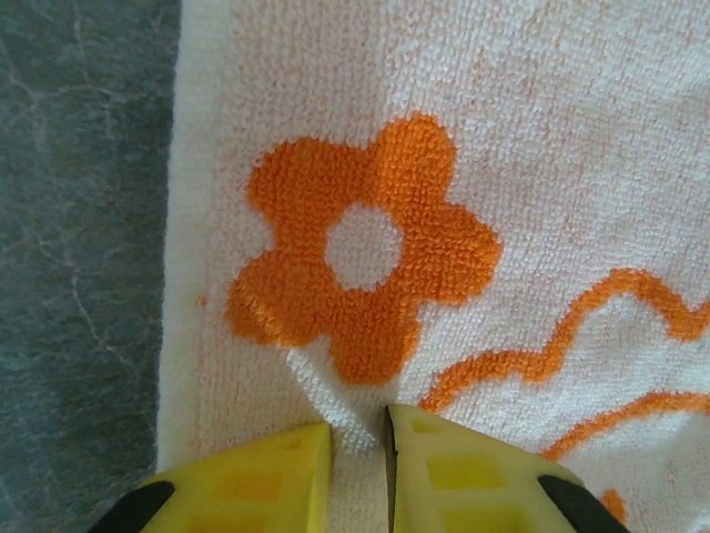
nearer of point [576, 466] and point [68, 483] ... point [68, 483]
point [342, 259] vs point [657, 514] farther ... point [657, 514]
estimated depth of point [253, 331] ... 0.08 m
point [396, 344] depth ... 0.09 m
point [396, 344]–point [68, 483] distance ... 0.07 m
